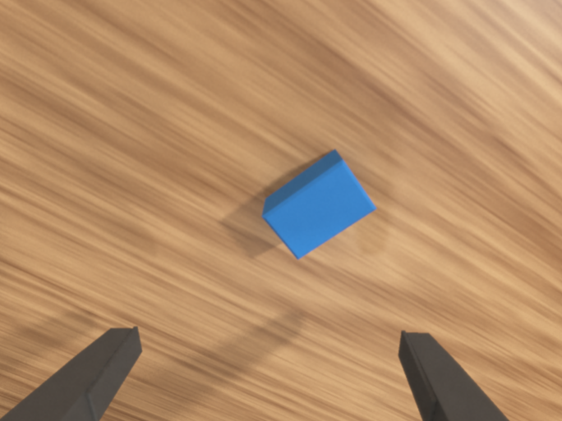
Q1. How far forward, along the gripper's axis, is the block from the tips of the jaws? Measure in metres. Format: JSON
A1. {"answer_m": 0.016}

Q2. Going by the picture from the wrist, should the gripper shift up or shift down to point at the spot at pixel (146, 80)? Format: JSON
A2. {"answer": "up"}

Q3. Which direction and how far sideways to align the fingertips with the block? Measure in metres. Format: JSON Positive means right.
A3. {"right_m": 0.016}

Q4. Is the TCP nearer the spot at pixel (200, 386) or the spot at pixel (156, 24)? Format: JSON
A4. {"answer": "spot at pixel (200, 386)"}

Q5. The spot at pixel (146, 80) is to the right of the end effector, true? Format: JSON
A5. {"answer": false}

Q6. Distance of the spot at pixel (146, 80) from the lens? Measure in metres. Format: JSON
A6. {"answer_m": 0.115}

